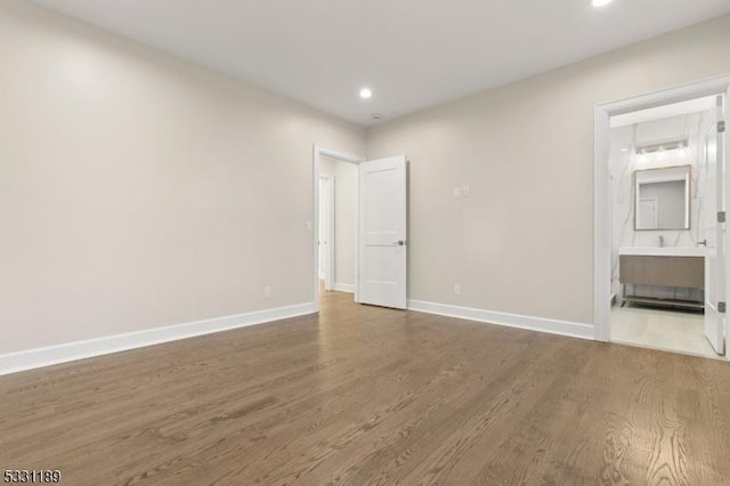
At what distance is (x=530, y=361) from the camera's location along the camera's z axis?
265cm

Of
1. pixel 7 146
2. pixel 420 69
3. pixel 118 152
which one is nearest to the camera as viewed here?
pixel 7 146

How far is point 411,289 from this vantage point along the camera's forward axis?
15.6 ft

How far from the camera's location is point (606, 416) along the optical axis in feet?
5.89

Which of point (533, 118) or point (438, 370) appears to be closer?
point (438, 370)

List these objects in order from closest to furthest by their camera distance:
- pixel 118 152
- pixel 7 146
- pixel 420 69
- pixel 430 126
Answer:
pixel 7 146
pixel 118 152
pixel 420 69
pixel 430 126

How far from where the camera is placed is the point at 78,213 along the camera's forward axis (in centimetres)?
271

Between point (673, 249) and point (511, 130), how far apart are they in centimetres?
295

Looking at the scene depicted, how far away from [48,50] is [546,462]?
4192mm

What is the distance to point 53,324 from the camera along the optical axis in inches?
102

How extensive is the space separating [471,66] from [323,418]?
3.51 meters

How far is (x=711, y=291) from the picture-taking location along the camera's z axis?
10.0ft

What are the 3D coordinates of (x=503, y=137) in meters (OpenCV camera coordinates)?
(1.62, -1.23, 3.89)

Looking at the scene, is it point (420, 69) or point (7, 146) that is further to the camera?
point (420, 69)

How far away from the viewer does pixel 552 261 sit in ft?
11.6

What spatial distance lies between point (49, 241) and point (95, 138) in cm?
91

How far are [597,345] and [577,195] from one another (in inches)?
56.9

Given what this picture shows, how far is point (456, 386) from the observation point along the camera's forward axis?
2184 millimetres

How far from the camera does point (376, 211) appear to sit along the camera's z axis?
503 cm

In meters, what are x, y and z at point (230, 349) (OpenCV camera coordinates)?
(-1.19, 0.94, 2.96)

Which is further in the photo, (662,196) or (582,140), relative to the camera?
(662,196)

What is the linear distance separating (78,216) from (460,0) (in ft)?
11.3

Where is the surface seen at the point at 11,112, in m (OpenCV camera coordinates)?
(-2.58, -0.95, 2.44)
